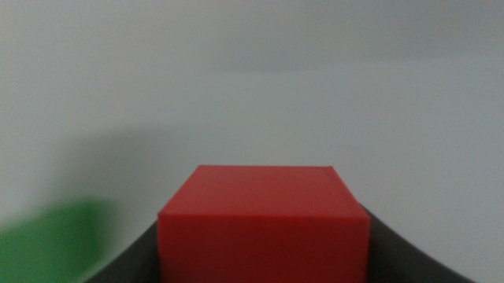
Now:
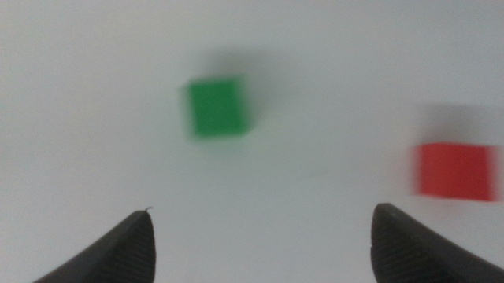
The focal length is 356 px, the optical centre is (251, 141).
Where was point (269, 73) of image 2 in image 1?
[185, 164]
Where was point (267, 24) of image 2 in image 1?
[172, 86]
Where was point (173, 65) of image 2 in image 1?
[41, 170]
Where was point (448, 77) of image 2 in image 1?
[477, 135]
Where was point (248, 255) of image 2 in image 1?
out of view
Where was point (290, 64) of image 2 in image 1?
[216, 147]
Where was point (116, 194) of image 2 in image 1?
out of view
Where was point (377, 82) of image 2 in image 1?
[357, 158]
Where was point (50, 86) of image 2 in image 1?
out of view
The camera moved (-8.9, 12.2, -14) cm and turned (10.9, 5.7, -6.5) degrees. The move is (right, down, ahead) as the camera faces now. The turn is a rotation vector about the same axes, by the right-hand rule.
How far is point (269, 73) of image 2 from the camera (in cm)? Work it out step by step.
Same point in image 1: (185, 164)
Lens distortion: small
Corrected for the turn = (185, 164) rotated by (-10.9, -5.7, 6.5) degrees = (139, 225)
Shift in y = 225 - 73 = 152 px
Pixels from centre = 225 - 141 = 84 px
Depth = (focal length * move down - pixels from centre * move ahead) / shift = (356 * 12.2 - 84 * (-14)) / 152 = (4343.2 - (-1176)) / 152 = 5519.2 / 152 = 36.3 cm
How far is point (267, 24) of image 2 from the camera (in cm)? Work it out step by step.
Same point in image 1: (172, 86)
Lens distortion: small
Corrected for the turn = (172, 86) rotated by (-10.9, -5.7, 6.5) degrees = (138, 143)
Shift in x = 138 - 267 = -129 px
Pixels from centre = 138 - 251 = -113 px
Depth = (focal length * move right - pixels from centre * move ahead) / shift = (356 * (-8.9) - (-113) * (-14)) / (-129) = (-3168.4 - 1582) / (-129) = -4750.4 / (-129) = 36.8 cm
